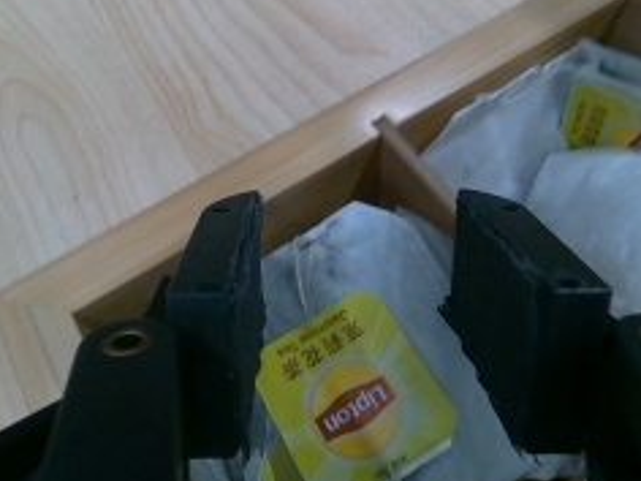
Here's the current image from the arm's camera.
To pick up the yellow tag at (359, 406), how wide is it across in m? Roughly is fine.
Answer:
Maybe 0.03 m.
